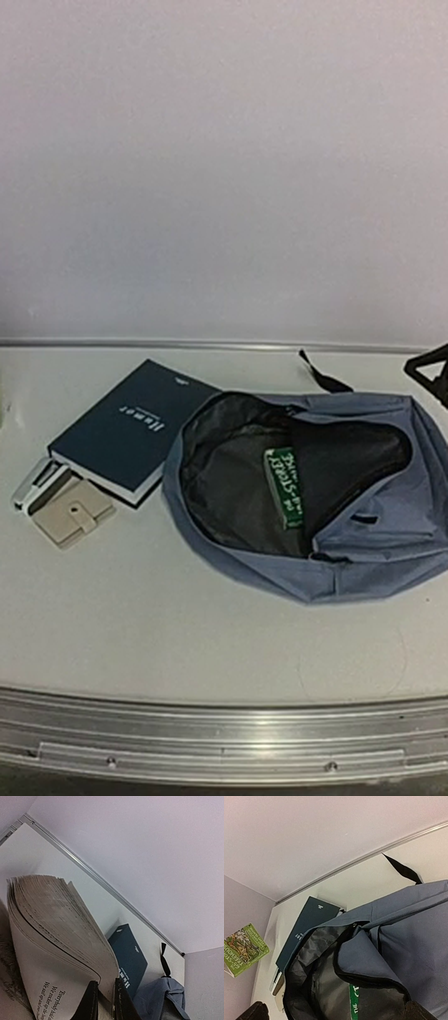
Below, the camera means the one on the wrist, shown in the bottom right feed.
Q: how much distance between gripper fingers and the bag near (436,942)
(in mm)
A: ~207 millimeters
